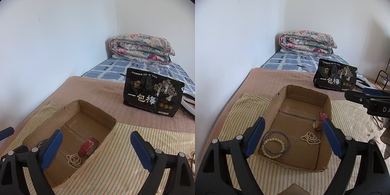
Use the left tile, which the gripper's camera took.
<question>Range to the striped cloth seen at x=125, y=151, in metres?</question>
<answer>0.224 m</answer>
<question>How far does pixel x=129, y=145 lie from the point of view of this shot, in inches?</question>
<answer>9.4 in</answer>
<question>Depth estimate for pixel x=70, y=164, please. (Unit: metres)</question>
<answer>0.200 m</answer>
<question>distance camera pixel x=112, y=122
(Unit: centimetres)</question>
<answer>25.7 cm</answer>
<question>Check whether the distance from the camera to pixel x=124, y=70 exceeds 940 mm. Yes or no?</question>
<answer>no</answer>
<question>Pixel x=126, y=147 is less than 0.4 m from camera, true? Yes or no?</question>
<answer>yes</answer>
